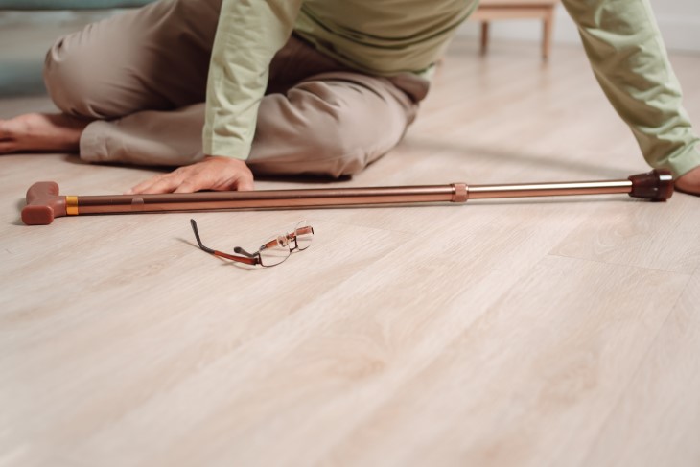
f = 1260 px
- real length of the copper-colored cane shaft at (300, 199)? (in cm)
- 82.0 centimeters
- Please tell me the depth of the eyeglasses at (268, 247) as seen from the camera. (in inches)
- 57.9 inches
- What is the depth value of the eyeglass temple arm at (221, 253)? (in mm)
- 1444 millimeters
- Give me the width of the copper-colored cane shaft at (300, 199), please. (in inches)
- 0.7 inches
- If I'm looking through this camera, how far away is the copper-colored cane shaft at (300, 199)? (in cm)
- 159.6 centimeters
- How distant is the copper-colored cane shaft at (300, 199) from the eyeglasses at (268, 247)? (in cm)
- 14.2 centimeters
